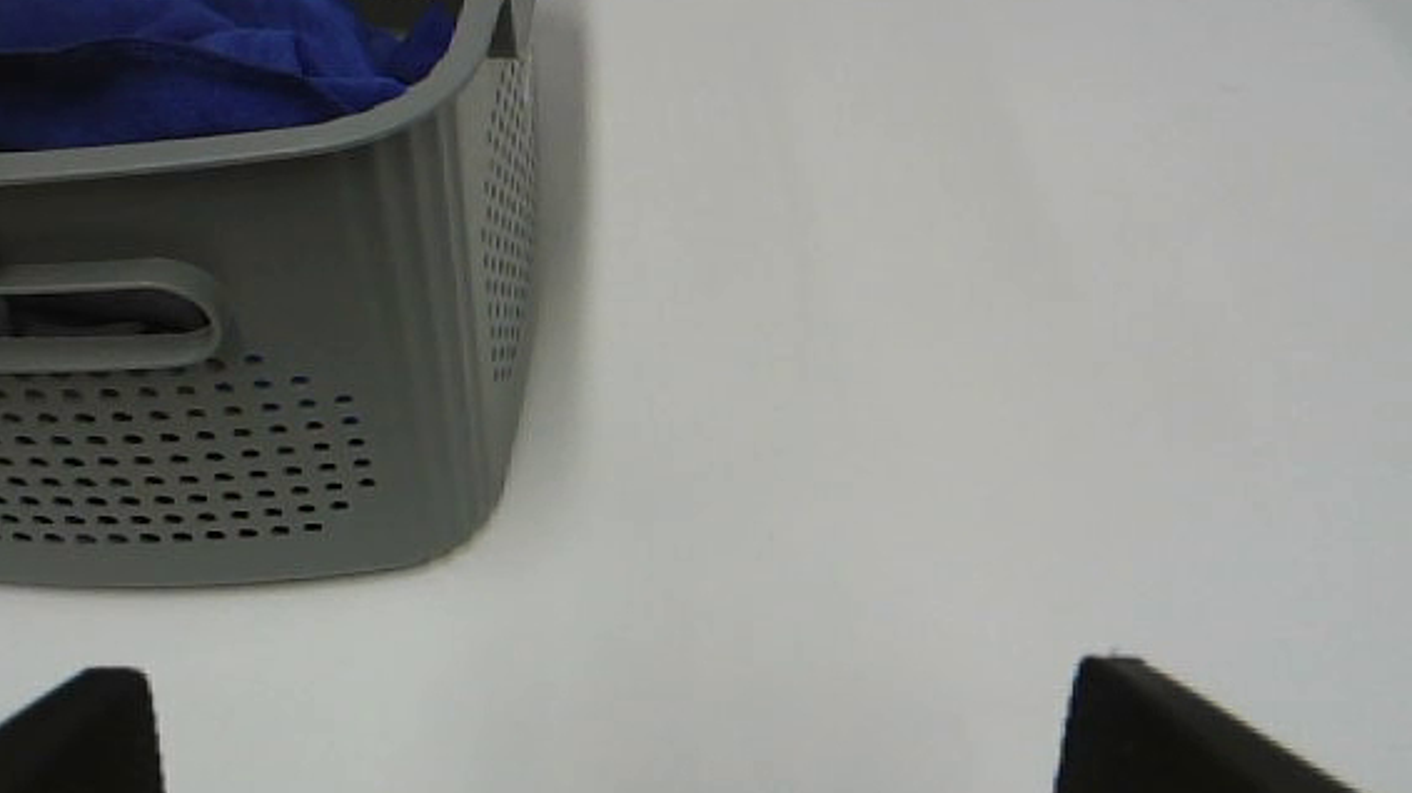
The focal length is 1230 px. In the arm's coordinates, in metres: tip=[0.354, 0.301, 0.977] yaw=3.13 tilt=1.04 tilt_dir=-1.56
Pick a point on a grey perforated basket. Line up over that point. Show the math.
Grey perforated basket: at (215, 422)
Spot straight below the gripper: below the picture
Error right in the picture ~ -0.113 m
Error up in the picture ~ 0.170 m
Picture right, in the arm's axes = (cos(yaw), sin(yaw)) = (cos(3.13), sin(3.13)) = (-1.000, 0.012)
Picture up, in the arm's axes = (-sin(yaw), cos(yaw)) = (-0.012, -1.000)
Move = error right * picture right + error up * picture up = -0.113 * (-1.000, 0.012) + 0.170 * (-0.012, -1.000) = (0.111, -0.171) m
Goal = tip + move = (0.354, 0.301) + (0.111, -0.171) = (0.465, 0.130) m
Distance to move = sqrt(0.111**2 + (-0.171)**2) = 0.204 m
Already lined up (within 0.02 m)? 0.204 >= 0.02, so no
